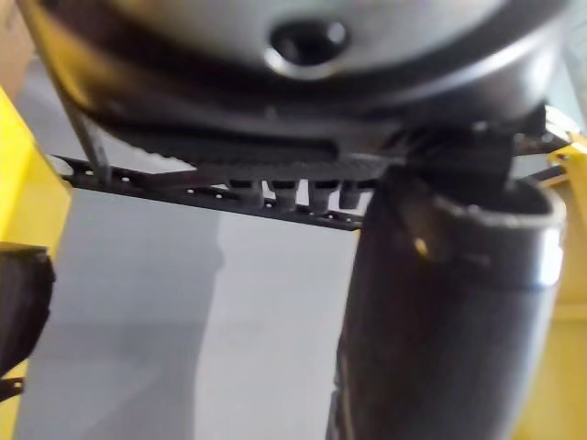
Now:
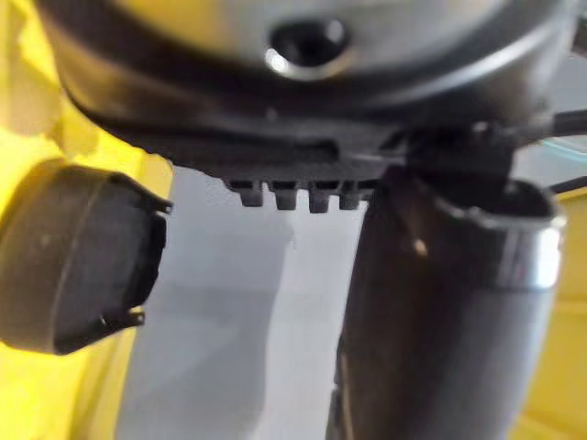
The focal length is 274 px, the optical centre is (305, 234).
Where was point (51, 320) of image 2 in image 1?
out of view
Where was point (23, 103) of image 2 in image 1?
out of view
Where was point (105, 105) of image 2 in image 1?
on the gripper
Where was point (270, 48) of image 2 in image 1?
moved
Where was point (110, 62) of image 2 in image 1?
moved
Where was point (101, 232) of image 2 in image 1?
out of view
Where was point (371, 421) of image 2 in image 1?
on the gripper
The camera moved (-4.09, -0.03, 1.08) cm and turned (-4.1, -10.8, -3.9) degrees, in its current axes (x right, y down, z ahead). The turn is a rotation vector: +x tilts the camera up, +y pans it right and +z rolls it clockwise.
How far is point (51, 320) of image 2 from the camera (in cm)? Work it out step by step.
Same point in image 1: out of view, so can't triangulate
Depth ~ 16.9 cm
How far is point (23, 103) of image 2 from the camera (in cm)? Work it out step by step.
Same point in image 1: out of view, so can't triangulate
Depth ~ 15.5 cm
